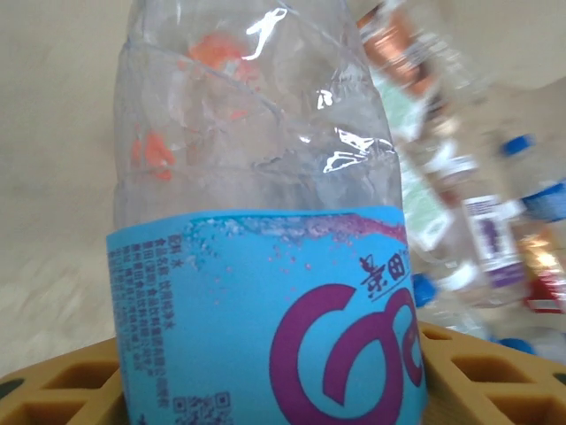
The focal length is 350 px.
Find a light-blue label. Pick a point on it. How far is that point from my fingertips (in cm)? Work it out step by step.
Where the fingertips would meet: pixel (282, 336), depth ≈ 9.4 cm
Light-blue label: pixel (271, 318), depth ≈ 5.2 cm
Ahead = object depth − fingertip depth = 5.2 − 9.4 = -4.2 cm
Right of the fingertips ≈ -0.2 cm
Down from the fingertips ≈ -1.8 cm
Straight-line distance = √(ahead² + right² + down²) = √((-4.2)² + (-0.2)² + (-1.8)²) = 4.6 cm
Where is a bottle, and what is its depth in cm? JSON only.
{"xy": [535, 173], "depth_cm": 43.3}
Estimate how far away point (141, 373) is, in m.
0.054
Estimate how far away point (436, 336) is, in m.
0.080
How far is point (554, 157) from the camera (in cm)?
52.0
